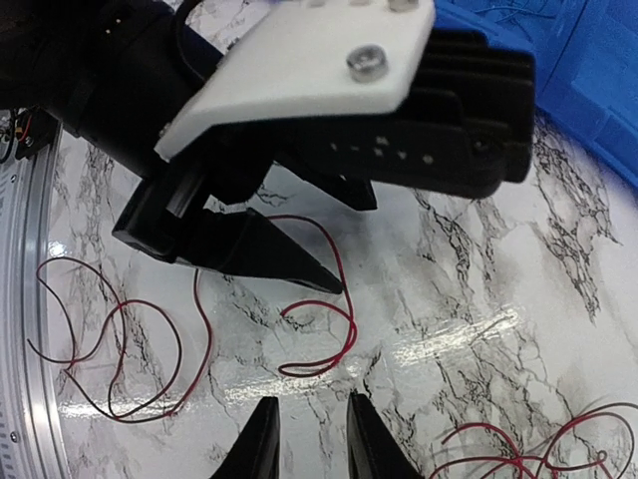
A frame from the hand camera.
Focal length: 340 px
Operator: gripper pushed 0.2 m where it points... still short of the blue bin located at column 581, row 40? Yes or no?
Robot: no
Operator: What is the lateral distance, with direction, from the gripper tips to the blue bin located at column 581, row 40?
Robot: right 14.7 cm
